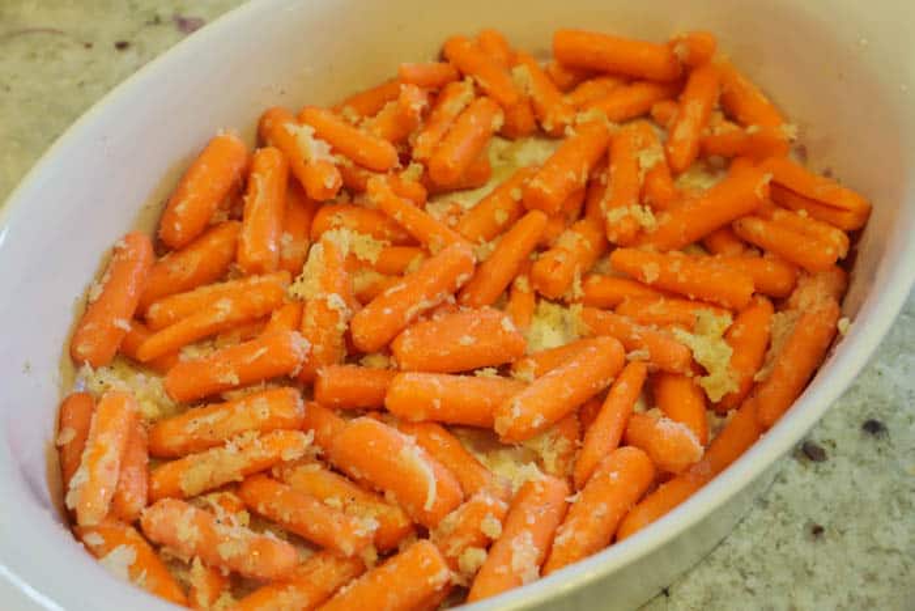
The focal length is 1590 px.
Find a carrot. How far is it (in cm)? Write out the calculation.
Pixel: (225, 463)
Edge pixels: (149, 488), (307, 437)
Size in pixels = √((307 - 149)² + (488 - 437)²) = 166 px
Real size ≈ 5.0 cm
Depth = focal length × real size / size in pixels = 1590 × 5.0 / 166 = 47.9 cm
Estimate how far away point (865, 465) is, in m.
0.51
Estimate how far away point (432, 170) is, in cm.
55.4
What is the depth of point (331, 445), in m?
0.48
